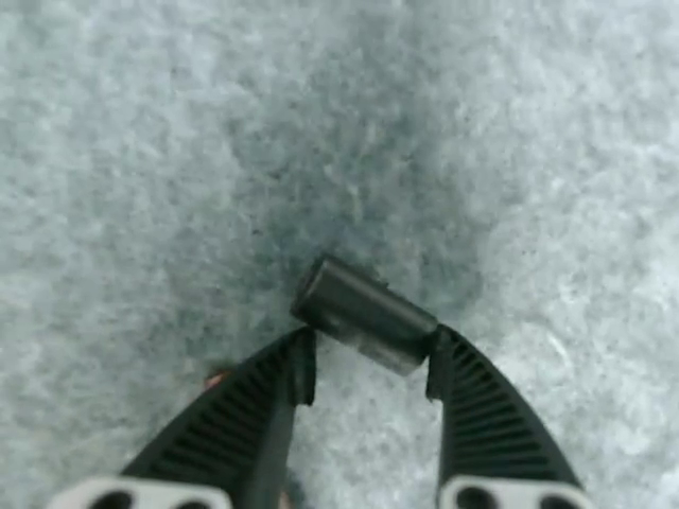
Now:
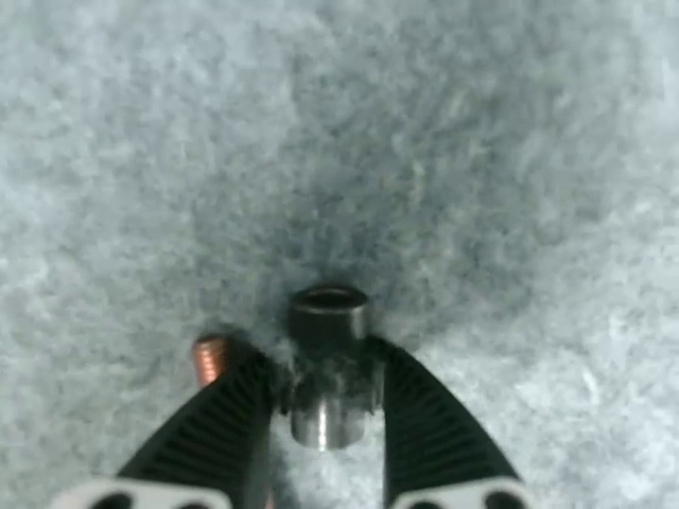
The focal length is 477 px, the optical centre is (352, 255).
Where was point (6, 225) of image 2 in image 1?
out of view
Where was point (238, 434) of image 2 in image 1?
on the gripper
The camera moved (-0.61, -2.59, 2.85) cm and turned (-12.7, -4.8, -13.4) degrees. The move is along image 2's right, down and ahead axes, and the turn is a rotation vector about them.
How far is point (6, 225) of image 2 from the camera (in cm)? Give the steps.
Match in image 1: out of view, so can't triangulate
Depth ≈ 10.4 cm
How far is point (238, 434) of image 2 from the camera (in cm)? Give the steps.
Match in image 1: it moves with the camera, so can't triangulate
Depth ≈ 9.1 cm
